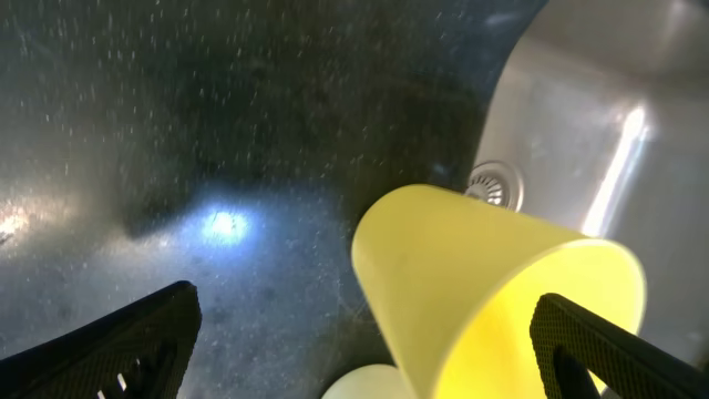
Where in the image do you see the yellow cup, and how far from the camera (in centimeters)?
(487, 289), 9.1 centimeters

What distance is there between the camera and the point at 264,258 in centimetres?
15.4

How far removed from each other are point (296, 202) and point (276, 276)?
0.117 ft

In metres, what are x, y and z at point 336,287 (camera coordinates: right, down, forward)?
(-0.006, 0.042, 0.173)

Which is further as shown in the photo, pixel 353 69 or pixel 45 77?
pixel 353 69

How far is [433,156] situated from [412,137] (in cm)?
1.6

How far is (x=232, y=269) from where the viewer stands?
15.0 centimetres

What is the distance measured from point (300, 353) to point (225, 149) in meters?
0.106

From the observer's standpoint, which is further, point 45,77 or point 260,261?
point 260,261

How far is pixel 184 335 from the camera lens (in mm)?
93

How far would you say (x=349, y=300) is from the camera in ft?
0.584

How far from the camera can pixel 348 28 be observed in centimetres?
13.9

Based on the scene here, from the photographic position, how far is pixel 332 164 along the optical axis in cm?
15.3

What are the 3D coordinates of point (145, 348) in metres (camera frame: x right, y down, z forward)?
(-0.044, 0.032, 0.077)

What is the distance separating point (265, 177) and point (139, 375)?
8.2cm

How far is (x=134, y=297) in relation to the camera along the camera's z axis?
0.451 feet

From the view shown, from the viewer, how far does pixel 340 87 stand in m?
0.145
